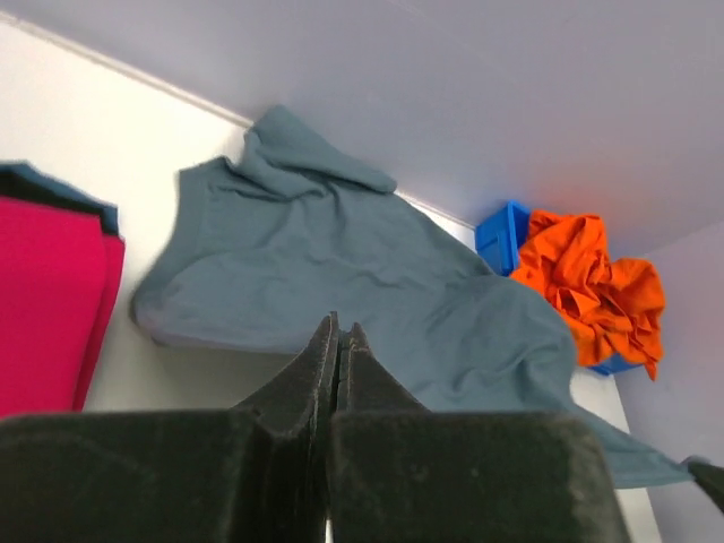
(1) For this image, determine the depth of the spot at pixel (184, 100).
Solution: 55.7 centimeters.
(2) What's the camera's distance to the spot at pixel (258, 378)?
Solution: 45.0 centimeters.
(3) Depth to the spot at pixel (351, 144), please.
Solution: 64.2 centimeters.
